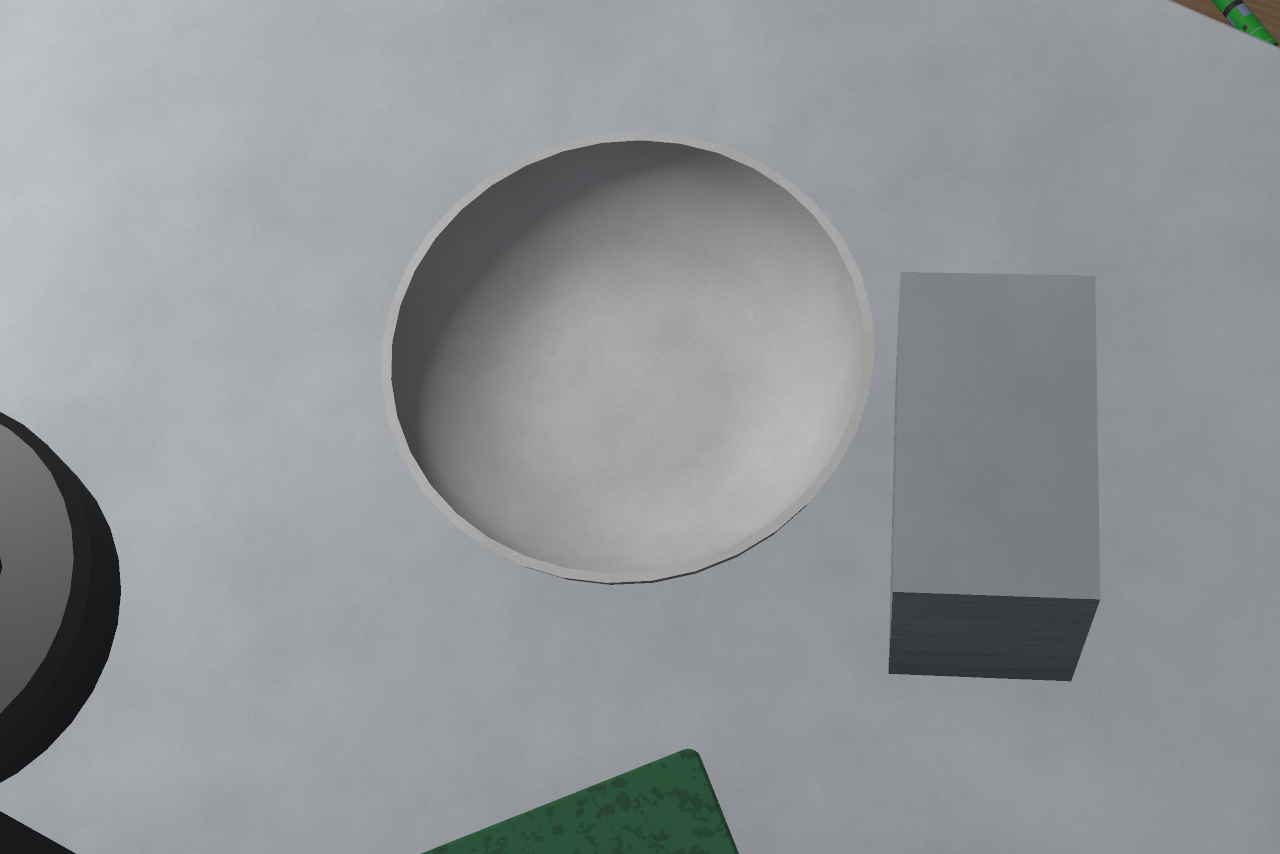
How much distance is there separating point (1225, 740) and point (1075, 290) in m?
0.14

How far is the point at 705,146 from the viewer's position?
2.093ft

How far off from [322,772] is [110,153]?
0.23m

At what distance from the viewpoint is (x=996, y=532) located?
21.27 inches

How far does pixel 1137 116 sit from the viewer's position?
0.67 metres

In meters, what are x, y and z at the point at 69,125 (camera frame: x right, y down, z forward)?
(-0.196, -0.104, 0.710)

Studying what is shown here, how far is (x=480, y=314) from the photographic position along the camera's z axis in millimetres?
652

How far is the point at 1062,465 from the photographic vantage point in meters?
0.55

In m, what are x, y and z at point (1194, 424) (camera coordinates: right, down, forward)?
(0.169, -0.001, 0.629)

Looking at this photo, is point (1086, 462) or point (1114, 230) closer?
point (1086, 462)

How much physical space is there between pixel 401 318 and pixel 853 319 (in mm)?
137

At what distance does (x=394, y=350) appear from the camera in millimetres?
623

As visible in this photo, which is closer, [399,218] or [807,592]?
[807,592]

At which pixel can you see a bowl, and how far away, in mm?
(627, 358), 651 mm

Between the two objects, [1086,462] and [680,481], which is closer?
[1086,462]

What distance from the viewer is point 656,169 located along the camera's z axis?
649 mm

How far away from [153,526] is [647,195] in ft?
0.61

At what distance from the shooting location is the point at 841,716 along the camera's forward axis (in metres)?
0.60
